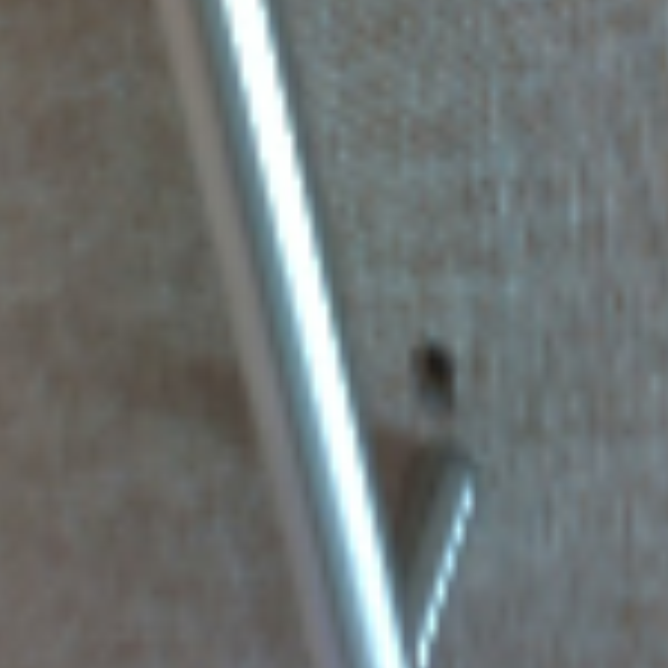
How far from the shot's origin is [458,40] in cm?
13.3

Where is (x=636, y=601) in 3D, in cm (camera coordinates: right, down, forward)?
(4.4, 2.9, 16.2)

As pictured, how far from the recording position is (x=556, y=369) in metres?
0.15

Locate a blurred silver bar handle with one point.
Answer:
[280,289]

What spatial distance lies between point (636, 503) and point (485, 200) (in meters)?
0.04

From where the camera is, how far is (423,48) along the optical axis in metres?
0.14

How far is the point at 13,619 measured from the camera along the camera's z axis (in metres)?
0.21

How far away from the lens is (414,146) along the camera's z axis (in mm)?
141

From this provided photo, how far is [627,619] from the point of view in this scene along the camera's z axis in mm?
164

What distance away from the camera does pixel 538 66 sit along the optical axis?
0.430ft

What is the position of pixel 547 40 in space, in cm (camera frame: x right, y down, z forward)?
(2.5, -2.6, 12.9)

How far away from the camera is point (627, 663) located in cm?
16.7

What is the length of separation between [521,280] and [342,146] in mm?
27
